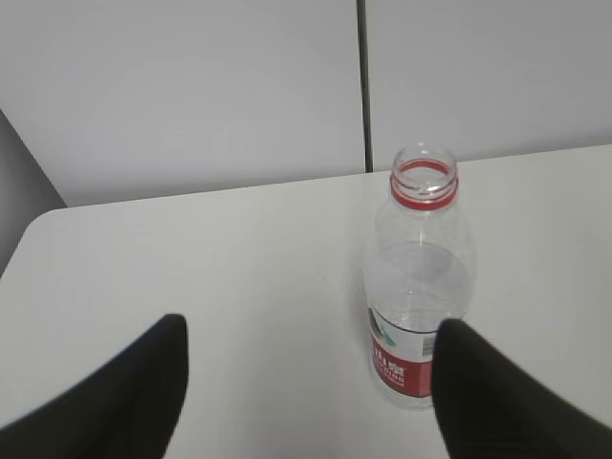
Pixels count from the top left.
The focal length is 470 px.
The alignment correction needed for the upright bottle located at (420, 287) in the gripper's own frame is 2 in right and 2 in down.
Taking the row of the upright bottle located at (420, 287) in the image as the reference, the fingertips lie below it.
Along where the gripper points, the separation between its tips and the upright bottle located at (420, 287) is 5 in.
